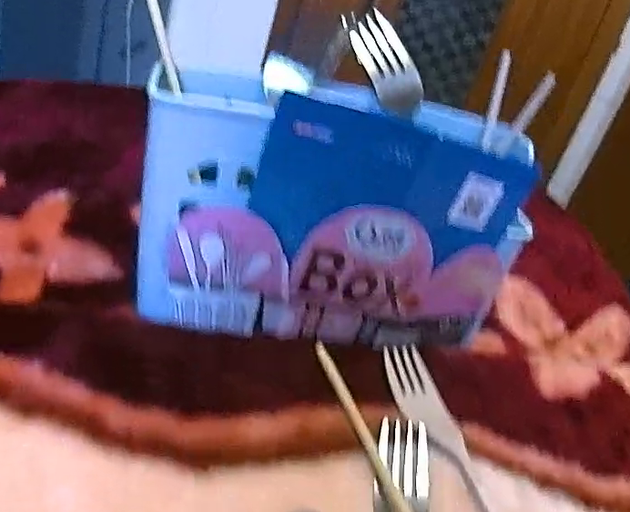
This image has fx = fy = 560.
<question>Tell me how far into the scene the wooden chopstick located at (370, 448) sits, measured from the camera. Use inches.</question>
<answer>8.7 in</answer>
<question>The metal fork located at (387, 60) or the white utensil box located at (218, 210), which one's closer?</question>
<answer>The white utensil box</answer>
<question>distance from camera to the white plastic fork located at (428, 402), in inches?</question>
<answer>10.1 in</answer>
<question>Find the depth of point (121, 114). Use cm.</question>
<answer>44.9 cm</answer>
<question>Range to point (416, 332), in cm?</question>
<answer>28.4 cm</answer>
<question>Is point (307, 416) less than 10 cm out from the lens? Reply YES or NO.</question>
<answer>NO</answer>
